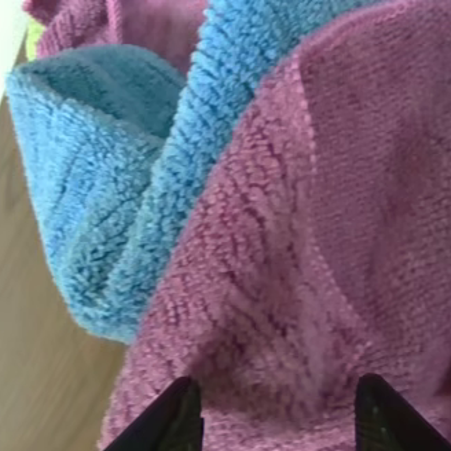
> how to center the jaws on the blue cloth at (118, 162)? left or right, up or down, how much
Give it in m.
Left by 0.042 m, up by 0.041 m.
> Am I to the right of the purple cloth at (156, 25), meaning I should slide left? (yes/no)
Yes.
> How far forward is the blue cloth at (118, 162), measured from the fingertips along where the gripper points, in m?
About 0.048 m.
> how far forward must the claw go to be level with the purple cloth at (156, 25)
Give it in m.
About 0.160 m.
